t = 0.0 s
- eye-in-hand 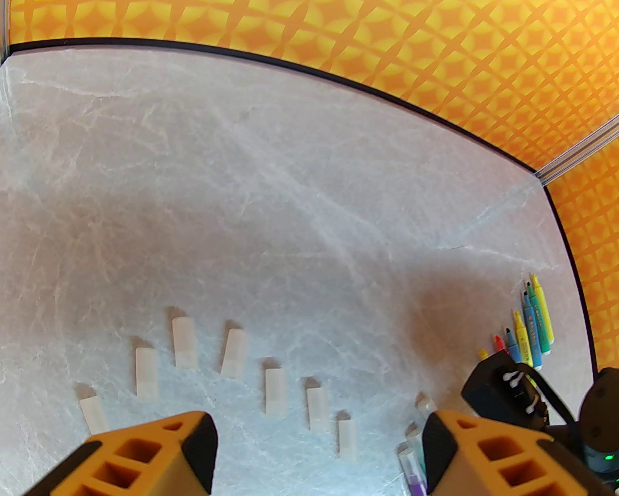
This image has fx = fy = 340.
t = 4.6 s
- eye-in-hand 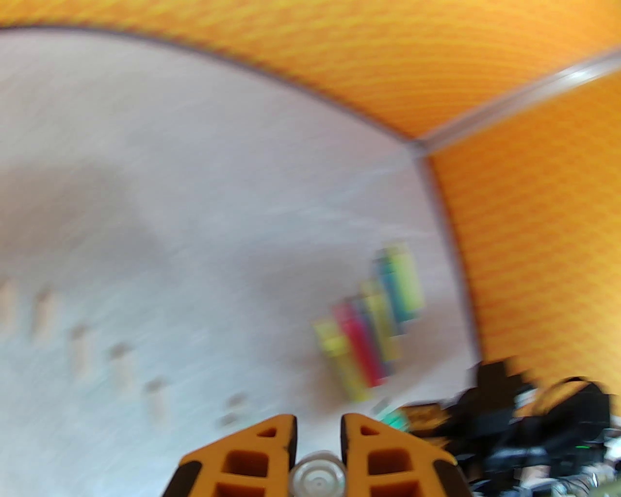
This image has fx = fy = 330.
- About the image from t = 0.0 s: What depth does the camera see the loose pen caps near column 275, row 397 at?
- 23.2 cm
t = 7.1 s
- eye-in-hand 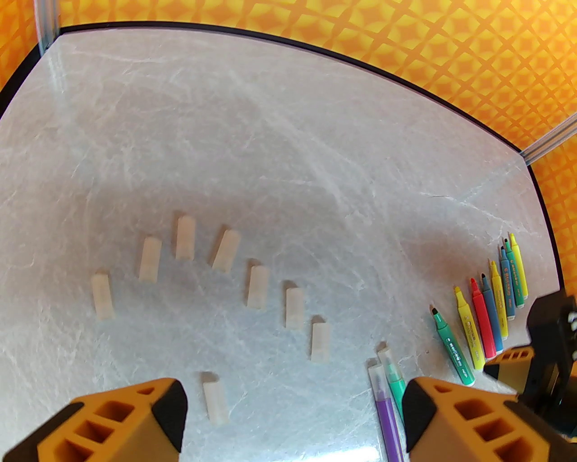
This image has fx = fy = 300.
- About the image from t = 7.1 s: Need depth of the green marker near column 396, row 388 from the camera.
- 26.1 cm
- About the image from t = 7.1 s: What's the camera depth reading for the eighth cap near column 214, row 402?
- 21.4 cm
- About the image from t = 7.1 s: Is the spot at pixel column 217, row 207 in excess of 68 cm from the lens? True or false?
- False
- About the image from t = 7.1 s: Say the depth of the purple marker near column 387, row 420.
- 24.6 cm
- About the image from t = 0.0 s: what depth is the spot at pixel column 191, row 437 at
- 7.0 cm
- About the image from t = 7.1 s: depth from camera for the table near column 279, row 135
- 32.4 cm
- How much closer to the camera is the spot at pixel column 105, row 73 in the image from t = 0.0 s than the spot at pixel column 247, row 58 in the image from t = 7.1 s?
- 8.1 cm
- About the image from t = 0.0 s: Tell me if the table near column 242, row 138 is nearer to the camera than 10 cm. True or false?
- False
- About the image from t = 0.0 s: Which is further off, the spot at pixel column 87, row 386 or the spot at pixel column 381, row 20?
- The spot at pixel column 381, row 20
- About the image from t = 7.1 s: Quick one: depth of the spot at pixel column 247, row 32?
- 38.8 cm
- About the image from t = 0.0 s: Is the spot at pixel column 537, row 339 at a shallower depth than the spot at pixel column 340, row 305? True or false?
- False
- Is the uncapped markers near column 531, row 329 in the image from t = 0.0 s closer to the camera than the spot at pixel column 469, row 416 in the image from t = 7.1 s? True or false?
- False
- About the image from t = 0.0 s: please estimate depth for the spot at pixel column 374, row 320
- 29.9 cm
